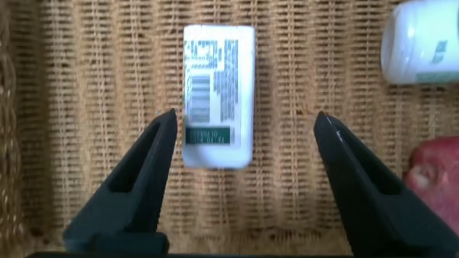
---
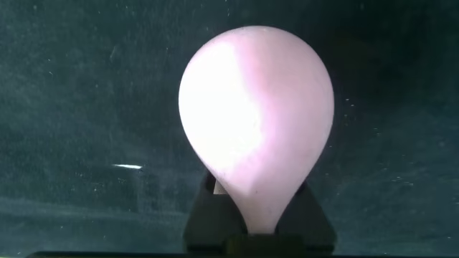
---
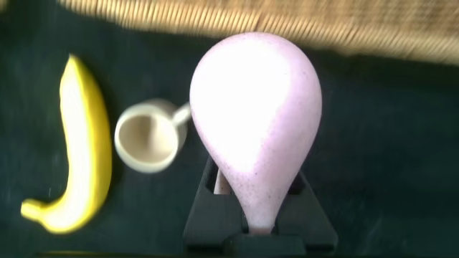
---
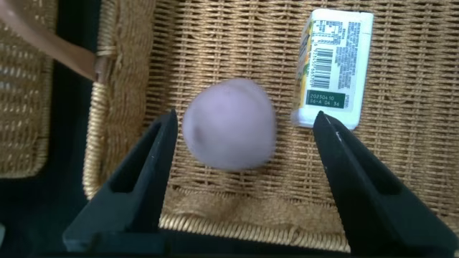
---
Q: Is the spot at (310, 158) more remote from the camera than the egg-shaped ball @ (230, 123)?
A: Yes.
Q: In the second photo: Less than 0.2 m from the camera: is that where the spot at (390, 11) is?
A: Yes.
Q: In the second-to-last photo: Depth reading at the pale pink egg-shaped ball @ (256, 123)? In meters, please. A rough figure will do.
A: 0.07 m.
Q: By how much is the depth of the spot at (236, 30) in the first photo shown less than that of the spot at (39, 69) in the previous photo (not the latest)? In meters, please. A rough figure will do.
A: 0.09 m.
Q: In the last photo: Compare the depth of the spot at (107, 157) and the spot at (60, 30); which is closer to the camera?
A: The spot at (107, 157).
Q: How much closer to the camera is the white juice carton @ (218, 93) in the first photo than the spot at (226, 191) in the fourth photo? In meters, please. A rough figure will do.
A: 0.07 m.
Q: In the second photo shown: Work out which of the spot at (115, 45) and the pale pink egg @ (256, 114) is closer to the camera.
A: The pale pink egg @ (256, 114).
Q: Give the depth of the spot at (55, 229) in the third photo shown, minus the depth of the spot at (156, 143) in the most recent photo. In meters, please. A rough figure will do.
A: 0.15 m.
